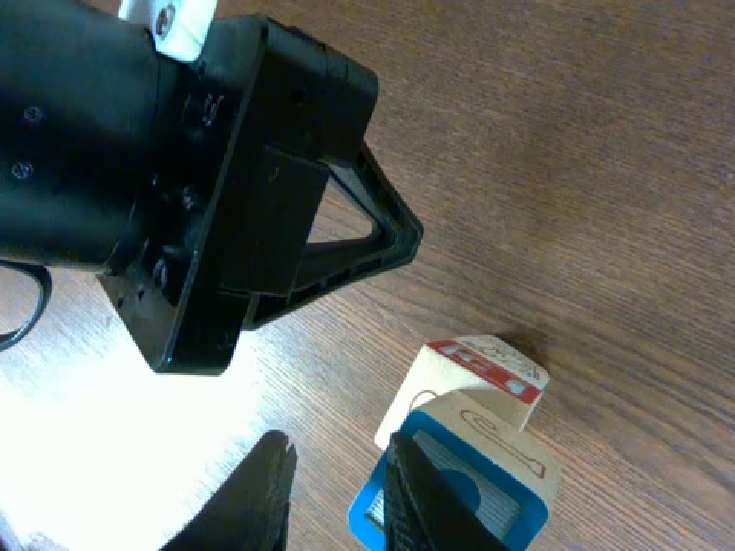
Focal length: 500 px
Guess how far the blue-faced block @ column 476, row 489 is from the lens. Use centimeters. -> 10.1 centimeters.
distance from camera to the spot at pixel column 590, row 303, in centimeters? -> 19.5 centimeters.
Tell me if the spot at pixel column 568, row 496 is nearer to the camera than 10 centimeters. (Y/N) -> N.
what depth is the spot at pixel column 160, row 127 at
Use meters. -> 0.092 meters.
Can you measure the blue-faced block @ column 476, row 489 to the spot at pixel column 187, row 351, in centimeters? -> 6.3 centimeters.
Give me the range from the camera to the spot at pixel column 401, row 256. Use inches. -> 6.9 inches.
